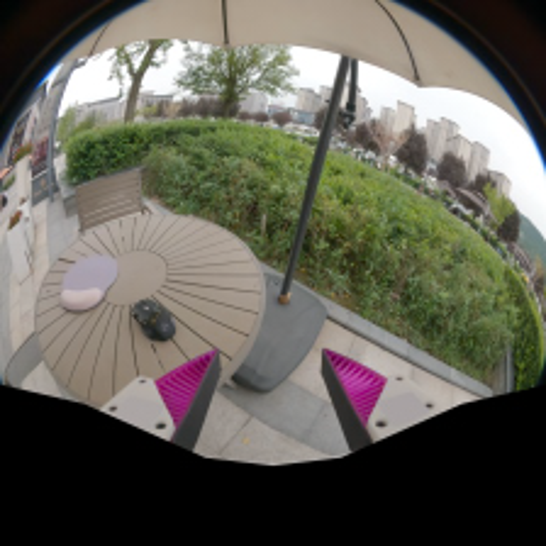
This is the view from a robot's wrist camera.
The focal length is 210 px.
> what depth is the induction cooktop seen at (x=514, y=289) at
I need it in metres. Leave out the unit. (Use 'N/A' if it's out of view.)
N/A
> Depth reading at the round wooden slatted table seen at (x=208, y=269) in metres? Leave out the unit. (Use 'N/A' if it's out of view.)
0.620
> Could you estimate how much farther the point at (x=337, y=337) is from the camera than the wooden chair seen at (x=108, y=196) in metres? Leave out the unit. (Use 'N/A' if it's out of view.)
0.551
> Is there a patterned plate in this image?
no
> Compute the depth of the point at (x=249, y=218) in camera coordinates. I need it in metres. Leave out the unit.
2.077
